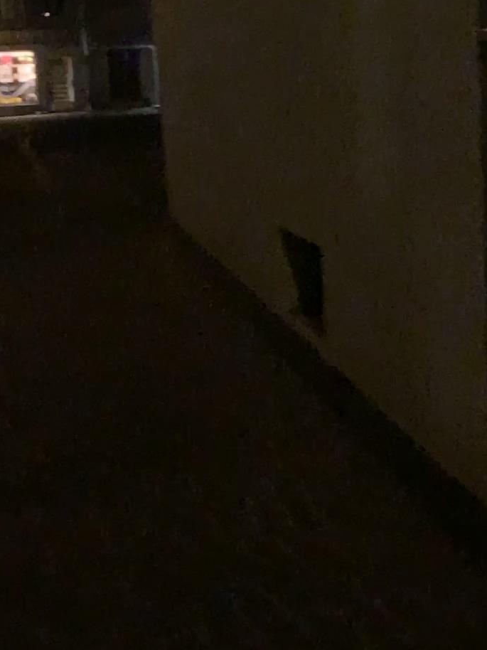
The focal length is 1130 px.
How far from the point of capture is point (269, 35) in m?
4.57

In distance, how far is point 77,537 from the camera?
338cm

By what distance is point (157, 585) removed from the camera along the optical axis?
121 inches

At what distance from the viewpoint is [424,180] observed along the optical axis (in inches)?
124

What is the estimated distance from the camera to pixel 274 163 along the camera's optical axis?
4694 mm

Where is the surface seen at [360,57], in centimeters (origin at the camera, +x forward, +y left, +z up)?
(357, -37, 86)

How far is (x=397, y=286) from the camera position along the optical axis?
3.45 meters

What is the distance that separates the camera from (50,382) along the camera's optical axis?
474cm

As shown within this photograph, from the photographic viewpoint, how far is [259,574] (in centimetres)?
310

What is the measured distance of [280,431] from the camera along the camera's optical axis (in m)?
4.07
